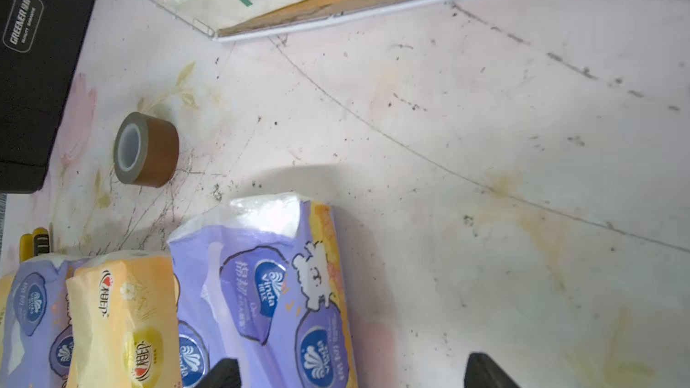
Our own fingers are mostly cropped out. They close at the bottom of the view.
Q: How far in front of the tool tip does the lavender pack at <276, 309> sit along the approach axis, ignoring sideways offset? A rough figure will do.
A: 4cm along the approach axis.
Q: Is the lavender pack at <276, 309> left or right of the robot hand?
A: Hmm, left.
